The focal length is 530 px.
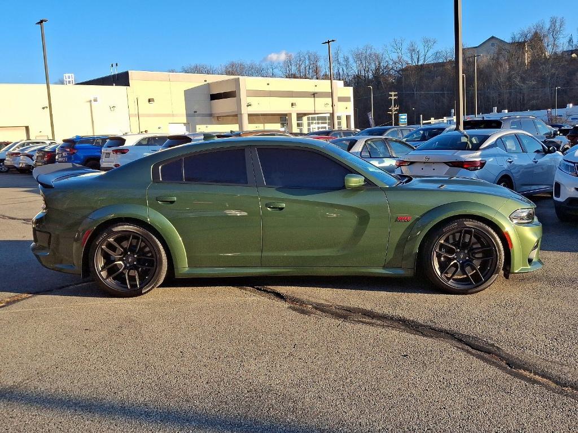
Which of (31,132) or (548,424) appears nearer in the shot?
(548,424)

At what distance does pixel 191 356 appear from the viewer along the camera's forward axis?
378cm

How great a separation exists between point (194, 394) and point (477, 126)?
15.0 metres

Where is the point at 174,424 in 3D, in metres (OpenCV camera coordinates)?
(-0.62, 1.13, 2.88)

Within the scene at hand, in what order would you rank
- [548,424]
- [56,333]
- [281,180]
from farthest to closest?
[281,180]
[56,333]
[548,424]

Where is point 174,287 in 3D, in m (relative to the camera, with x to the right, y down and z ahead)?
(-1.20, 0.74, 5.54)

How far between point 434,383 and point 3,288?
466cm

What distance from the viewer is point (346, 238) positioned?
16.3 feet

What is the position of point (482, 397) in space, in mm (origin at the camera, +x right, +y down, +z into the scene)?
(1127, 1052, 3082)

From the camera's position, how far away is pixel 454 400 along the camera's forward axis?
10.0ft

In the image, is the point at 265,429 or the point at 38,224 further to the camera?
the point at 38,224

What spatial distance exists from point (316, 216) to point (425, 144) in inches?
252

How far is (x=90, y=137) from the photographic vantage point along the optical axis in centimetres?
2475

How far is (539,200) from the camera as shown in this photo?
36.6 feet

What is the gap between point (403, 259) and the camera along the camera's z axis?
498 centimetres

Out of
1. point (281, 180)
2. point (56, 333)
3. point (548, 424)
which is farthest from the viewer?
point (281, 180)

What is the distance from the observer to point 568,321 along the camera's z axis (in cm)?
423

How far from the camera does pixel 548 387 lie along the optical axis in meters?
3.17

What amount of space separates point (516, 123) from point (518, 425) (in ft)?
48.4

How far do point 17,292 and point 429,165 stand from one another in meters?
6.86

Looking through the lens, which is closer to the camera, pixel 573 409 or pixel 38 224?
pixel 573 409

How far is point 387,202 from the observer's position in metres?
4.96

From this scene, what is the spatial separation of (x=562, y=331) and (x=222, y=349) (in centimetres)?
256
